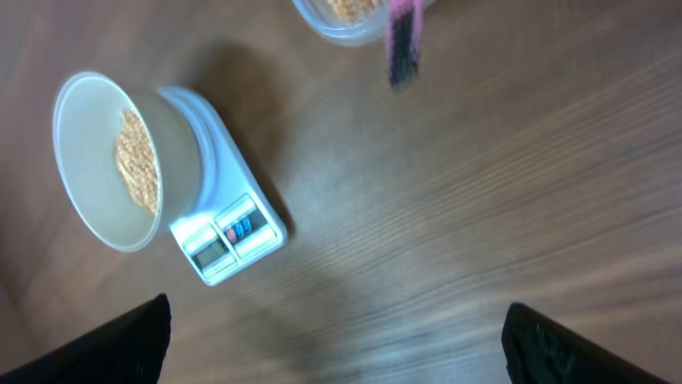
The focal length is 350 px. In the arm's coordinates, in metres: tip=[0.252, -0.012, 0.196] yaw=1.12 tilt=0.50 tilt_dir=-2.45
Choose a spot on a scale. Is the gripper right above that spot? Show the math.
Scale: pixel (230, 230)
Going straight down, the gripper lands at: (456, 183)
Error right in the image ~ -0.232 m
Error up in the image ~ -0.073 m
Image right, in the arm's axes = (cos(yaw), sin(yaw)) = (cos(1.12), sin(1.12)) = (0.436, 0.900)
Image up, in the arm's axes = (-sin(yaw), cos(yaw)) = (-0.900, 0.436)
Move = error right * image right + error up * image up = -0.232 * (0.436, 0.900) + (-0.073) * (-0.900, 0.436) = (-0.035, -0.241) m
Target = tip + move = (0.252, -0.012) + (-0.035, -0.241) = (0.217, -0.253) m
Length of the move = sqrt((-0.035)**2 + (-0.241)**2) = 0.244 m
Lined up (within 0.02 m)? 0.244 >= 0.02, so no
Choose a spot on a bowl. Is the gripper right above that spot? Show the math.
Bowl: pixel (93, 100)
Going straight down, the gripper lands at: (456, 183)
Error right in the image ~ -0.344 m
Error up in the image ~ 0.066 m
Image right, in the arm's axes = (cos(yaw), sin(yaw)) = (cos(1.12), sin(1.12)) = (0.436, 0.900)
Image up, in the arm's axes = (-sin(yaw), cos(yaw)) = (-0.900, 0.436)
Move = error right * image right + error up * image up = -0.344 * (0.436, 0.900) + 0.066 * (-0.900, 0.436) = (-0.209, -0.281) m
Target = tip + move = (0.252, -0.012) + (-0.209, -0.281) = (0.043, -0.293) m
Length of the move = sqrt((-0.209)**2 + (-0.281)**2) = 0.350 m
Lined up (within 0.02 m)? 0.350 >= 0.02, so no
